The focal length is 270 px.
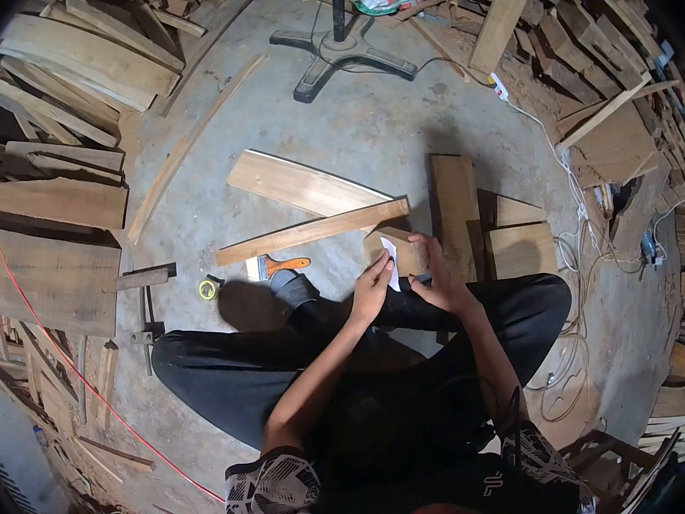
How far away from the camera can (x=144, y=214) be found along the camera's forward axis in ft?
2.37

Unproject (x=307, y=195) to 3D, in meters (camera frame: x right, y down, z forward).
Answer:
(-0.099, -0.176, 0.735)

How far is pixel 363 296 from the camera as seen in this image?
1.595 ft

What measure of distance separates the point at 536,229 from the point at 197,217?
1083 mm

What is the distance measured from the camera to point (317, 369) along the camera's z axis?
40.5cm

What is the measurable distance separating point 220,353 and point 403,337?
50.6 cm

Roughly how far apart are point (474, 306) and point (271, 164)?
65.9 cm

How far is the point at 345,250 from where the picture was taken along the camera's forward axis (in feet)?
2.46

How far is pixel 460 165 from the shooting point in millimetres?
775

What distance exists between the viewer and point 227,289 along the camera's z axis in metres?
0.73

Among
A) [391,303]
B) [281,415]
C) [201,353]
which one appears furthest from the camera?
[391,303]

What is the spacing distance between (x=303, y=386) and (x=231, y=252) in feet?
1.56

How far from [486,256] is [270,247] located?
2.091ft

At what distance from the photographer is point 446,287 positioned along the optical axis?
0.40 metres

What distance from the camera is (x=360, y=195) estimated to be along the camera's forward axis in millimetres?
741

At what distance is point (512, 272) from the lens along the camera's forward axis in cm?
67.4

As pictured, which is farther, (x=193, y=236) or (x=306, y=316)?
(x=193, y=236)

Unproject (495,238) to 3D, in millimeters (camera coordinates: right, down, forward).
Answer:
(446, -55, 677)

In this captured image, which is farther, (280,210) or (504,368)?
(280,210)

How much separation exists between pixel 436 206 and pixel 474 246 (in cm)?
16.9

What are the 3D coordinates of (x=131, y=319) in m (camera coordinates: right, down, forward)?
(-0.779, 0.228, 0.722)

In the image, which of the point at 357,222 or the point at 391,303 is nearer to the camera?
the point at 391,303

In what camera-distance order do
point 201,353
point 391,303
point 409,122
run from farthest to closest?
point 409,122, point 391,303, point 201,353
